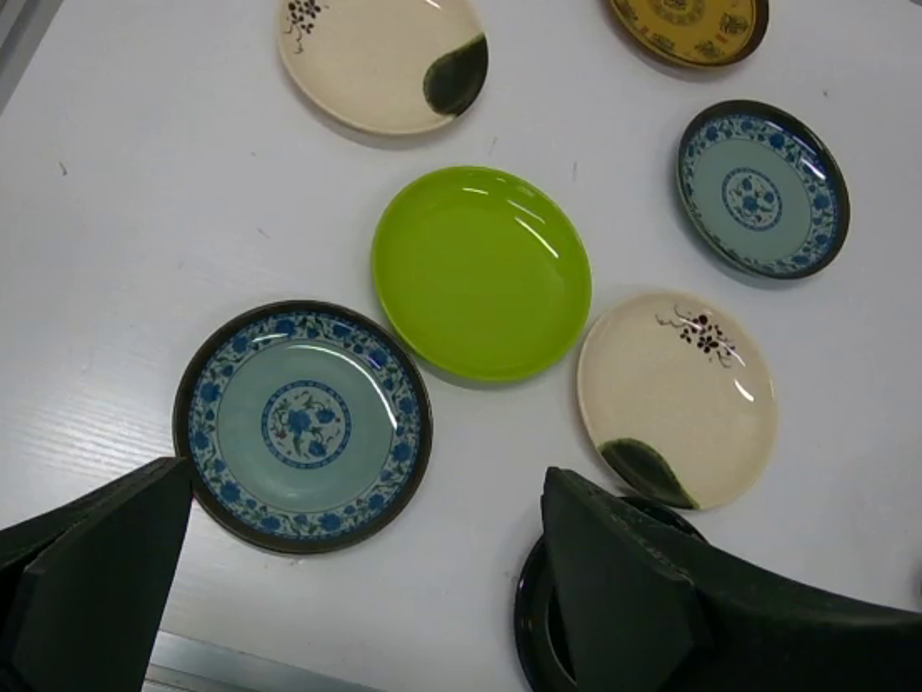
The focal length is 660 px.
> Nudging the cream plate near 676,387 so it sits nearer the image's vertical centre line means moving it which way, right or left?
Left.
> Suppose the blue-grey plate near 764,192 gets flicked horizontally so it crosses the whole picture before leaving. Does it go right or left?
Left.
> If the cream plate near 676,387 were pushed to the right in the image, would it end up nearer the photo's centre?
No.
